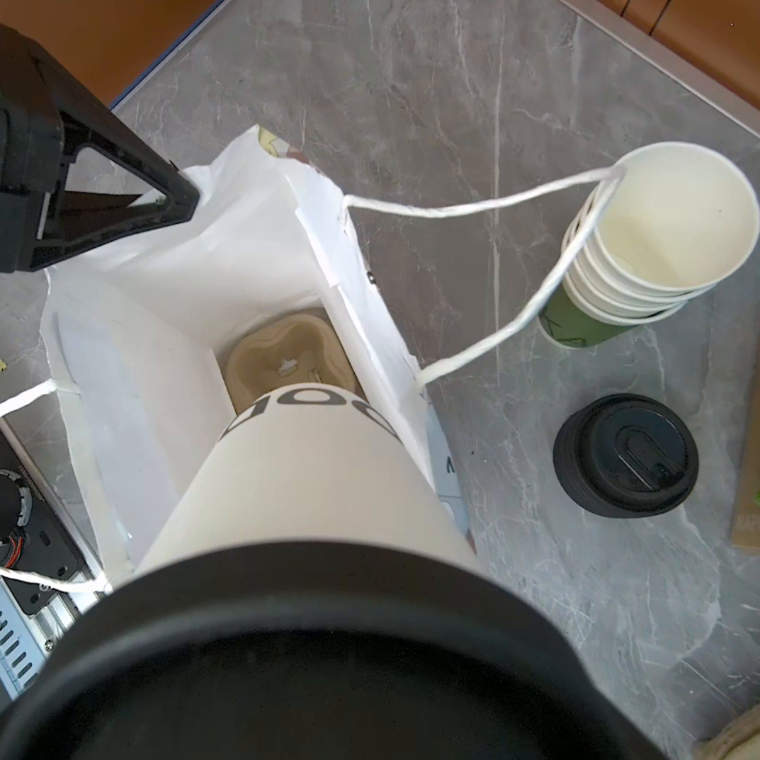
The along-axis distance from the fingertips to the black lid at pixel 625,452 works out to 234 millimeters.
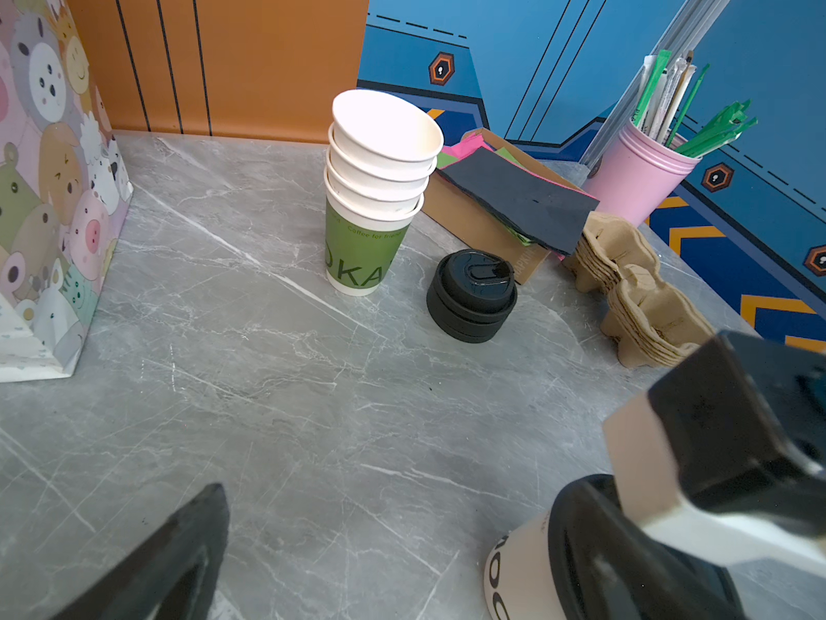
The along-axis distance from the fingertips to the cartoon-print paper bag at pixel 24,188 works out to 145 millimeters.
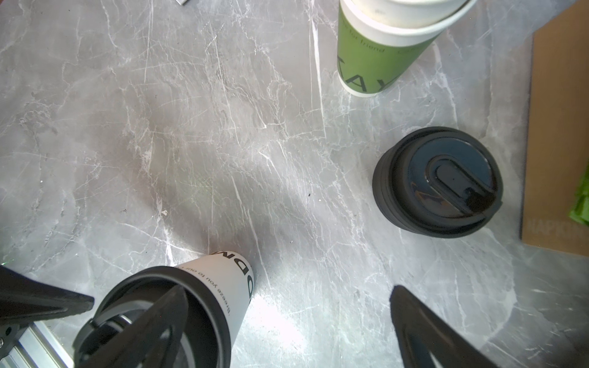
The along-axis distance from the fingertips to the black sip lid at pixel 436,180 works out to 82 millimeters.
